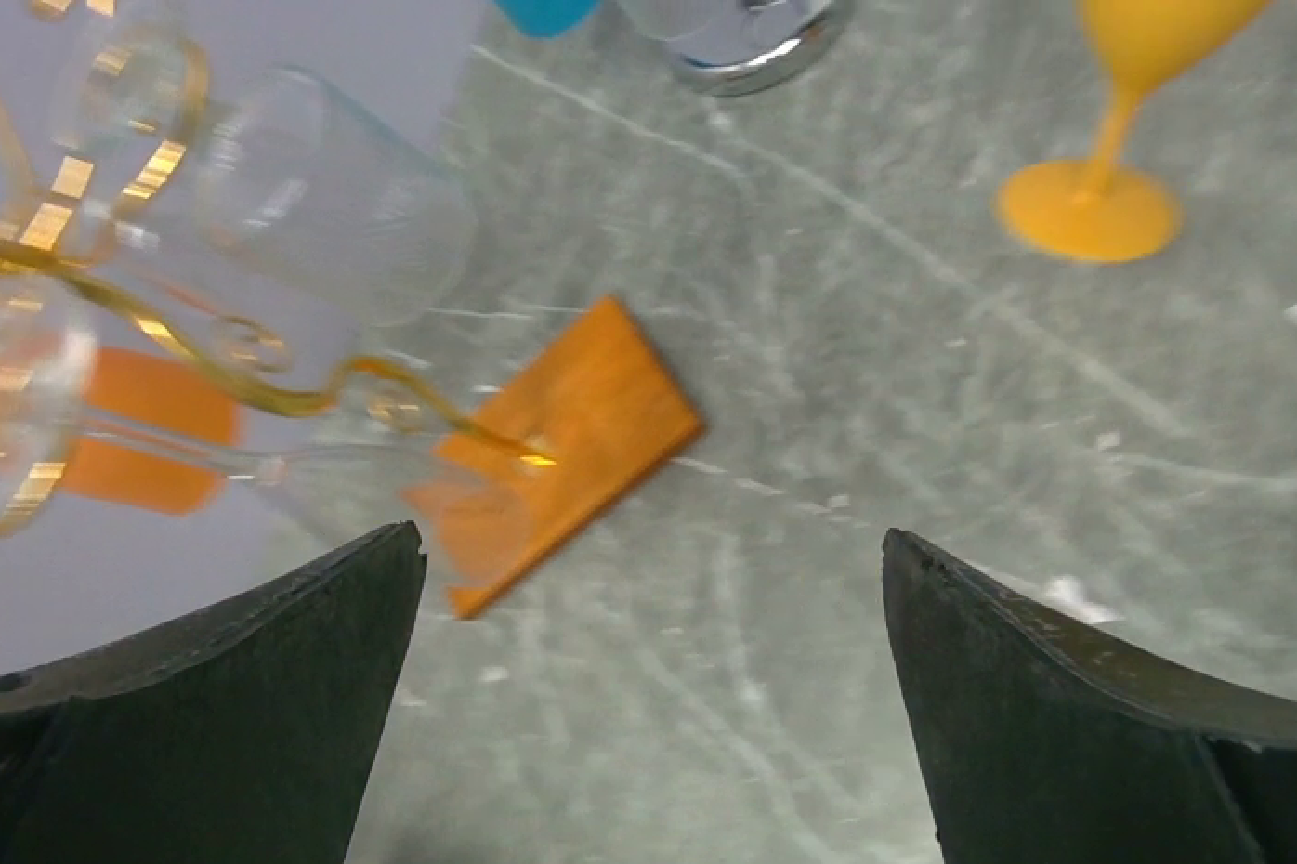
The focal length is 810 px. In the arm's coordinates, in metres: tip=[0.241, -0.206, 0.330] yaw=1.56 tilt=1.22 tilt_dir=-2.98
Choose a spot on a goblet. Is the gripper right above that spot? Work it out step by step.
Goblet: at (1084, 209)
Spot straight below the gripper: (925, 642)
Gap right in the image ≈ 0.098 m
Gap up in the image ≈ 0.182 m
Image right, in the arm's axes = (cos(yaw), sin(yaw)) = (cos(1.56), sin(1.56)) = (0.011, 1.000)
Image up, in the arm's axes = (-sin(yaw), cos(yaw)) = (-1.000, 0.011)
Move = gap right × image right + gap up × image up = 0.098 × (0.011, 1.000) + 0.182 × (-1.000, 0.011) = (-0.181, 0.100) m
New position = tip + move = (0.241, -0.206) + (-0.181, 0.100) = (0.060, -0.106) m
Distance to move = √((-0.181)² + 0.100²) = 0.207 m
Lined up (within 0.02 m)? 0.207 ≥ 0.02, so no
